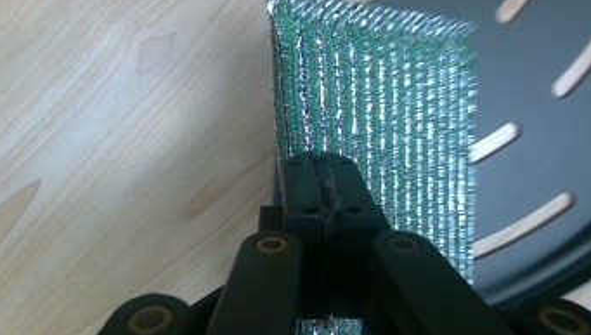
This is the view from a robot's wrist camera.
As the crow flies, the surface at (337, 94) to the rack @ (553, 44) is ten centimetres.
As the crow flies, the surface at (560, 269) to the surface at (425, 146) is nine centimetres.
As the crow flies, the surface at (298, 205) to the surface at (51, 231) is thirteen centimetres.
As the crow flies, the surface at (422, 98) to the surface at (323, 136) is five centimetres.
